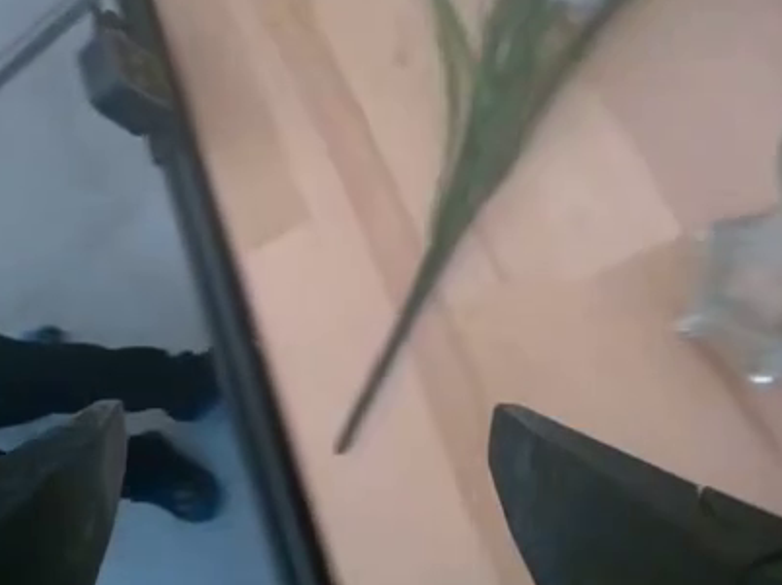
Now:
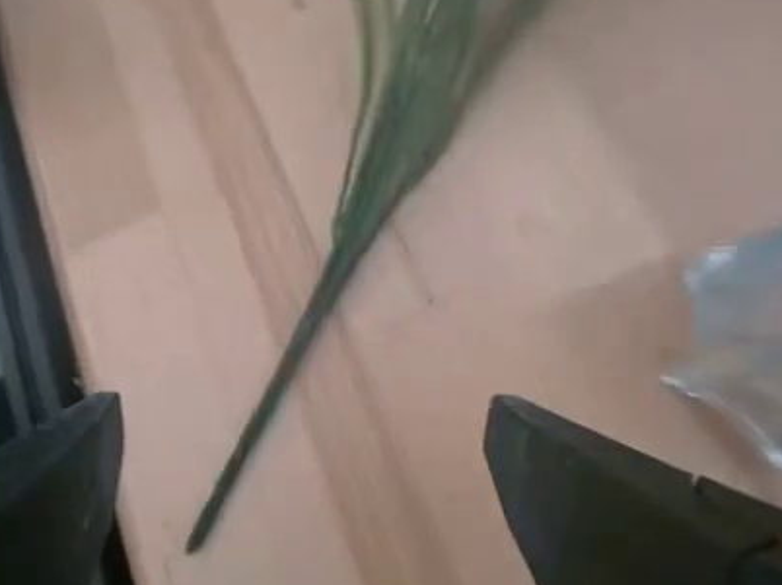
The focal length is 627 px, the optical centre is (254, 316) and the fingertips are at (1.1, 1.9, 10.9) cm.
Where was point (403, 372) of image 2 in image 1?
[484, 329]
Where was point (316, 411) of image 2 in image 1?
[423, 360]
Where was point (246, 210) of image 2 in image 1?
[369, 218]
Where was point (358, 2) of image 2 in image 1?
[444, 52]
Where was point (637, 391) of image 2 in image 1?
[651, 336]
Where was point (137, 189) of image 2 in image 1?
[292, 203]
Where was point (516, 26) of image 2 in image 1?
[567, 63]
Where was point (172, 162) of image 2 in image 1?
[315, 183]
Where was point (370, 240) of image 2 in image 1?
[458, 237]
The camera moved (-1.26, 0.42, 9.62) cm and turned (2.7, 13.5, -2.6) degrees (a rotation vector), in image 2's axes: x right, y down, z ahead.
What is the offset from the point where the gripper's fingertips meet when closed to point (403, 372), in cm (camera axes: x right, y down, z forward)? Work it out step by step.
Same point in image 1: (484, 329)
Lens distortion: small
With the camera's turn undone = (484, 329) rotated by (-2.7, -13.5, 2.6) degrees = (326, 364)
Disparity in x = 326 − 403 = -77 px
Pixels from centre = 326 − 254 = 72 px
Depth = (focal length × move right − pixels from centre × move ahead) ÷ disparity = (627 × (-1.26) − 72 × 9.62) ÷ (-77) = (-790.02 − 692.64) ÷ (-77) = -1482.66 ÷ (-77) = 19.3 cm
Right of the camera = (x − centre x) × depth ÷ focal length = (403 − 254) × 19.3 ÷ 627 = 4.6 cm
Down from the camera = (y − centre y) × depth ÷ focal length = (372 − 316) × 19.3 ÷ 627 = 1.7 cm
From the fingertips = (right, down, depth) − fingertips = (4.6, 1.7, 19.3) − (1.1, 1.9, 10.9) = (3.5, -0.2, 8.4) cm
Would closing now pinch that exact spot? no
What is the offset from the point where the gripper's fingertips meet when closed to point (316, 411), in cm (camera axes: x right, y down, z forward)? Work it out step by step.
Same point in image 1: (423, 360)
Lens distortion: small
With the camera's turn undone = (423, 360) rotated by (-2.7, -13.5, 2.6) degrees = (269, 392)
Disparity in x = 269 − 316 = -47 px
Pixels from centre = 269 − 254 = 15 px
Depth = (focal length × move right − pixels from centre × move ahead) ÷ disparity = (627 × (-1.26) − 15 × 9.62) ÷ (-47) = (-790.02 − 144.3) ÷ (-47) = -934.32 ÷ (-47) = 19.9 cm
Right of the camera = (x − centre x) × depth ÷ focal length = (316 − 254) × 19.9 ÷ 627 = 2.0 cm
Down from the camera = (y − centre y) × depth ÷ focal length = (411 − 316) × 19.9 ÷ 627 = 3.0 cm
From the fingertips = (right, down, depth) − fingertips = (2.0, 3.0, 19.9) − (1.1, 1.9, 10.9) = (0.9, 1.1, 9.0) cm
Would closing now pinch that exact spot? no
